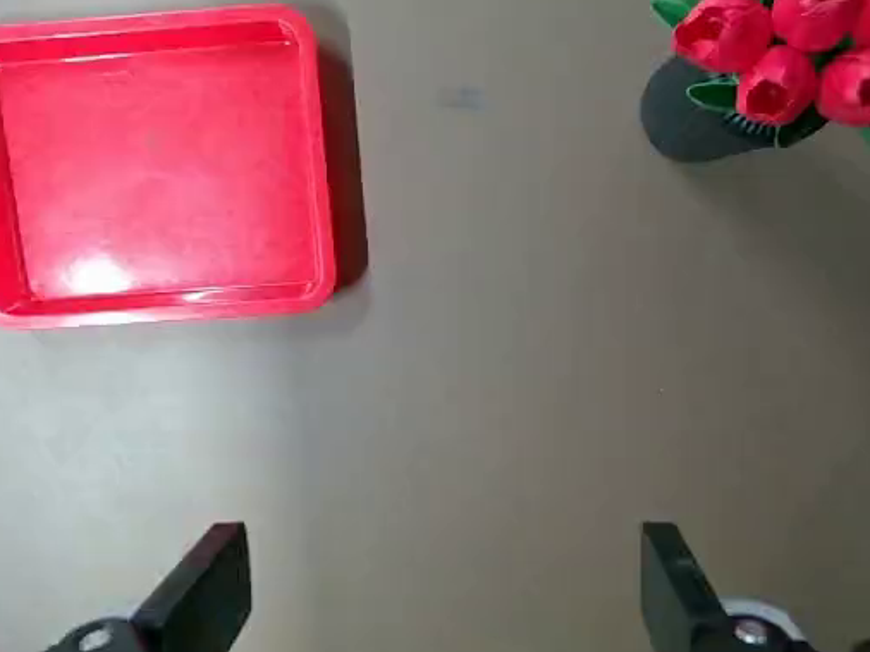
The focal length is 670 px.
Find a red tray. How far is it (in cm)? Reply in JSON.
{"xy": [138, 155], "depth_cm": 60.5}
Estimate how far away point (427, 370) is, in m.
0.63
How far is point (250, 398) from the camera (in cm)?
63.5
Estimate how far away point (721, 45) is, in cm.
28.3
